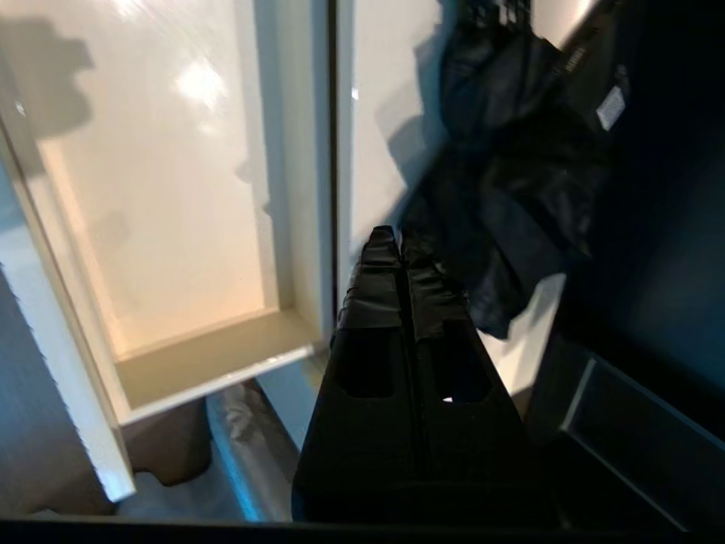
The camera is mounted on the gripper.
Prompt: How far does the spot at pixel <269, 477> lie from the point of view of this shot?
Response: 73.5 cm

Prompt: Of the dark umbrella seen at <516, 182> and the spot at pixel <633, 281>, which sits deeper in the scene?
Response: the spot at pixel <633, 281>

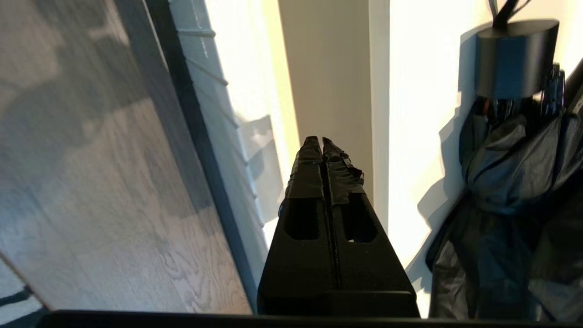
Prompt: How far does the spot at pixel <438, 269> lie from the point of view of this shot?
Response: 24.3 cm

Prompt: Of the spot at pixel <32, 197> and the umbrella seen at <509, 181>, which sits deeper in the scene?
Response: the spot at pixel <32, 197>

